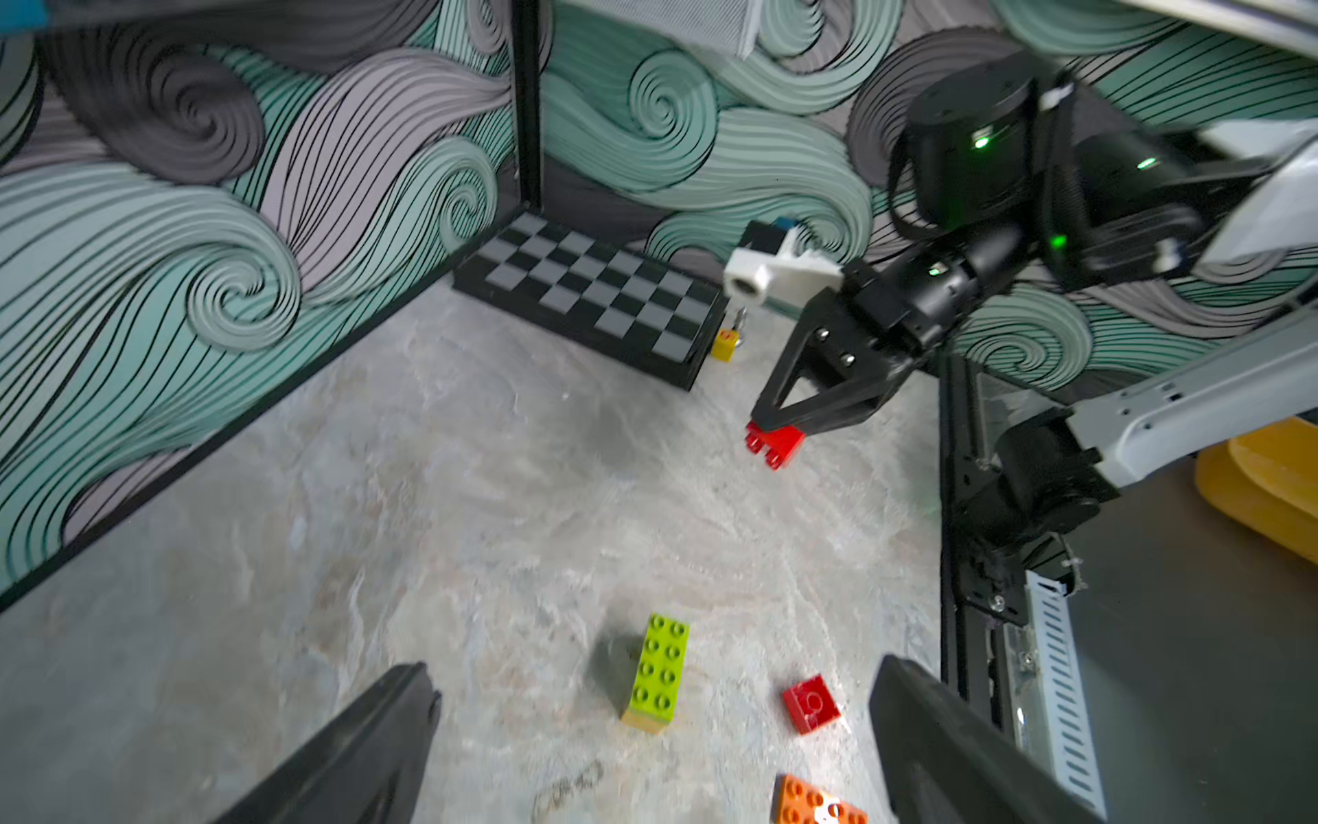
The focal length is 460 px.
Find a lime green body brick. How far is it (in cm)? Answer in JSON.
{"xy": [656, 684], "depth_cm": 33.5}
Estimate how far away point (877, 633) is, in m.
0.44
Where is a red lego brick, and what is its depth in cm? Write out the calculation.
Pixel: (784, 439)
Edge pixels: (749, 423), (793, 455)
Size in pixels = √((793 − 749)² + (455 − 423)²) = 54 px
Real size ≈ 3.4 cm
Distance = focal length × real size ÷ size in pixels = 460 × 3.4 ÷ 54 = 29.0 cm
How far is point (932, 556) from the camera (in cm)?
50.2
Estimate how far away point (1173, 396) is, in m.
0.38
